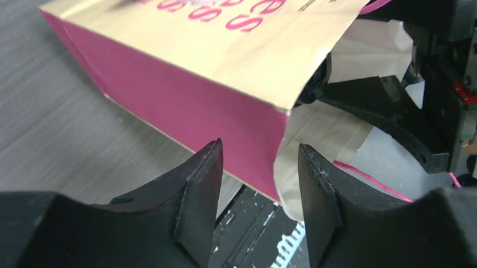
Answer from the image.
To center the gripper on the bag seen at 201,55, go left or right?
Left, that's it.
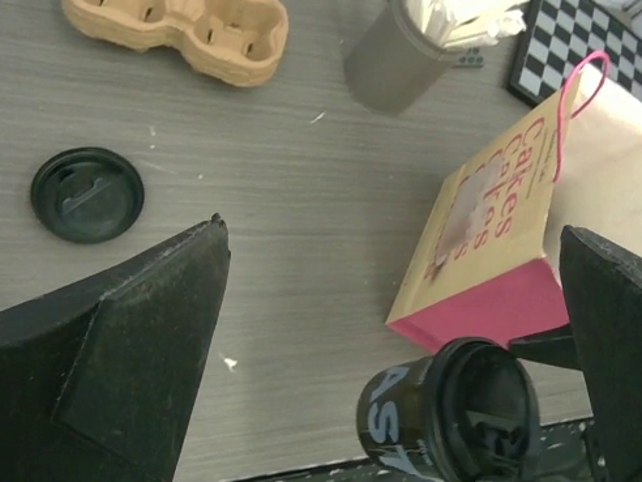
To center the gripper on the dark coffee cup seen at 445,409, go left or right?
Right, that's it.
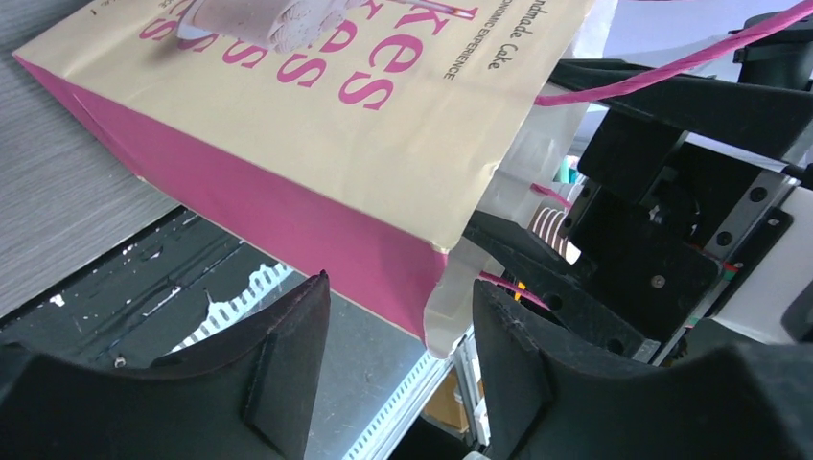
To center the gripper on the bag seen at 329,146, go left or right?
Left, that's it.
